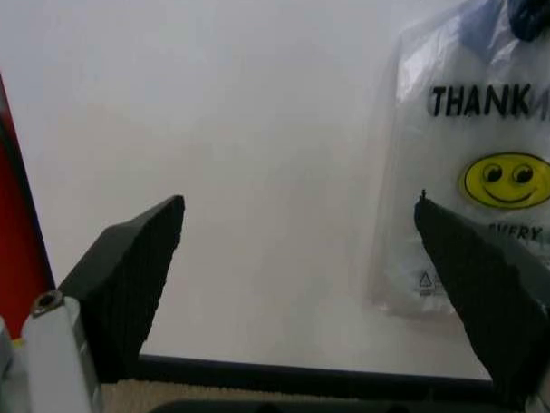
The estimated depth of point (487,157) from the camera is 417 millimetres.
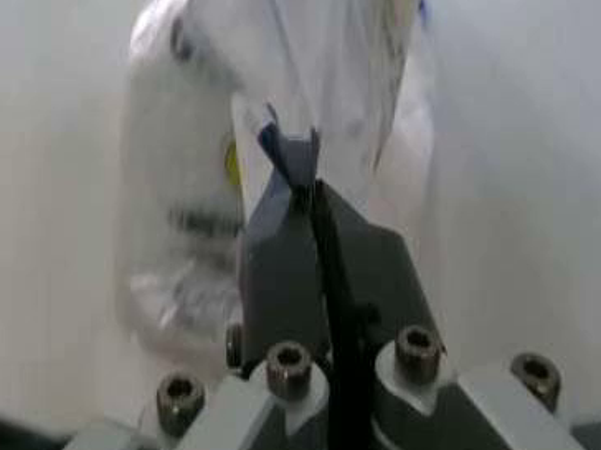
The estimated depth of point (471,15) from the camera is 514 millimetres.
